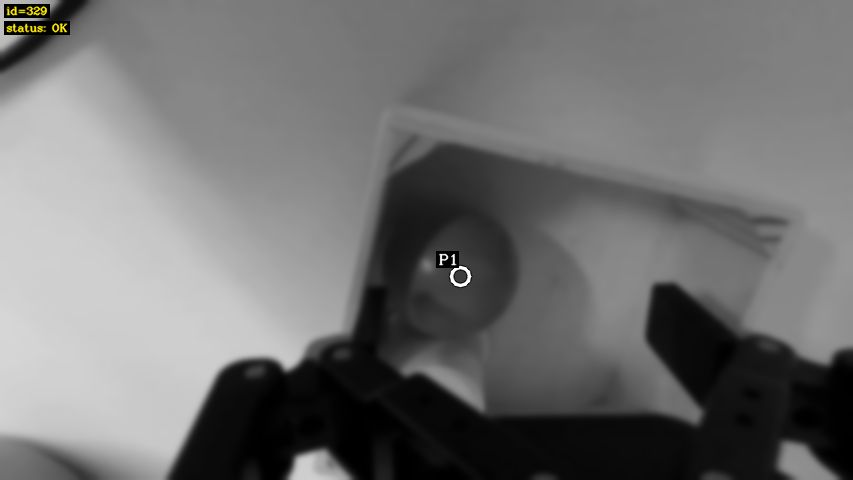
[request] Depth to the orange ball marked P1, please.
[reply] Around 16.4 centimetres.
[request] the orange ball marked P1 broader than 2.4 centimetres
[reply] Yep.
